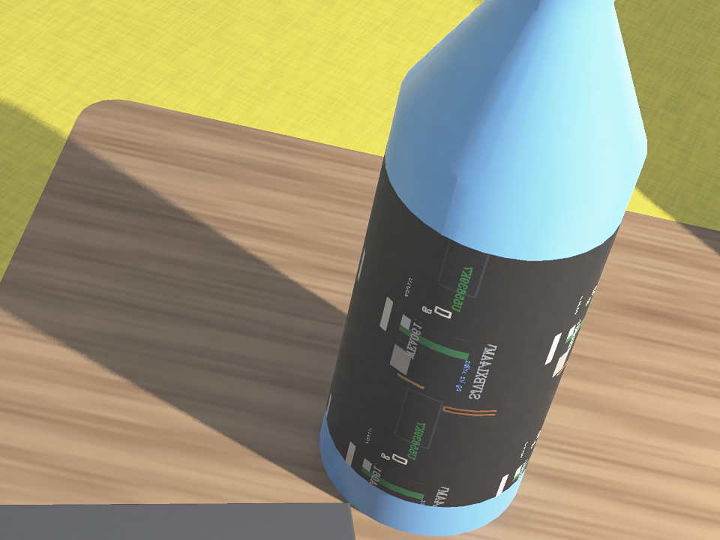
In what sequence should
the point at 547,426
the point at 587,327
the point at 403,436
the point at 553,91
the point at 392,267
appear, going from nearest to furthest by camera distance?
the point at 553,91, the point at 392,267, the point at 403,436, the point at 547,426, the point at 587,327

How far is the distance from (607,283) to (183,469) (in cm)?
19.0

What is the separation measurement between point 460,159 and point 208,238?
0.638 ft

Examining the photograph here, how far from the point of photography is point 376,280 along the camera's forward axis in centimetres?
42.0

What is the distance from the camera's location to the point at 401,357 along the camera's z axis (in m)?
0.42

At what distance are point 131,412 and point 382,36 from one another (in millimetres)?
250

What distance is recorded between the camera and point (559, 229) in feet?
1.26

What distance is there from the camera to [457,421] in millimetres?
433

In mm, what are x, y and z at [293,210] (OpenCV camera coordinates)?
(-25, -23, 572)

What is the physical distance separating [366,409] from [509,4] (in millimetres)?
137

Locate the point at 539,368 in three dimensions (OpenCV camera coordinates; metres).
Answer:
(0.051, 0.028, 0.425)

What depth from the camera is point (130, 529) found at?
0.41 meters

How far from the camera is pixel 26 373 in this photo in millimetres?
491

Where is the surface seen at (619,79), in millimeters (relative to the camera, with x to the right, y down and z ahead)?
(65, -48, 377)

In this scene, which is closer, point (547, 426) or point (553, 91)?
point (553, 91)

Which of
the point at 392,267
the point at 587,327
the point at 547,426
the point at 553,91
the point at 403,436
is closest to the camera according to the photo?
the point at 553,91

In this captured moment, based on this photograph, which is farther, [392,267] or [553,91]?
[392,267]

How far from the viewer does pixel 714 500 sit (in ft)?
1.64

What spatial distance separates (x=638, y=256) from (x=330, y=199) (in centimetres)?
12.3

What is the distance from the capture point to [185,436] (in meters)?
0.48

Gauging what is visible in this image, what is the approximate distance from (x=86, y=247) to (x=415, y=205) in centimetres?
18.5

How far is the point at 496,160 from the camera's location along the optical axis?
1.224 ft

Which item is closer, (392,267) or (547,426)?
(392,267)
